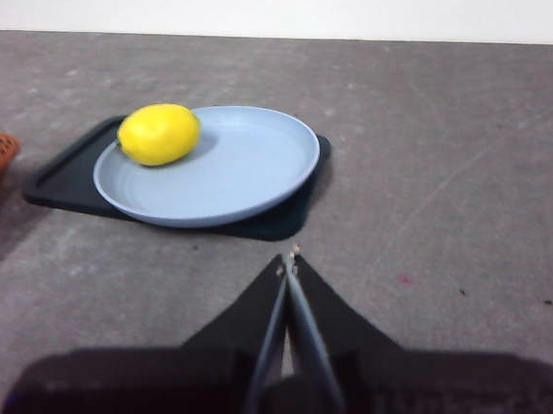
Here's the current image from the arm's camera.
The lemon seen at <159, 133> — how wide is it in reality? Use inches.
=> Best guess: 2.9 inches.
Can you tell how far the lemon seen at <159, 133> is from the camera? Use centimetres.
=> It's about 39.1 centimetres away.
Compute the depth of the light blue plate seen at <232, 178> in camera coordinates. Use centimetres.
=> Maybe 40.0 centimetres.
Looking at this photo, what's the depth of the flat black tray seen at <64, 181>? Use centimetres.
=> Estimated at 41.7 centimetres.
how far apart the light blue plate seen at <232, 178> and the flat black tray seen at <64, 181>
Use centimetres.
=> They're about 16.4 centimetres apart.
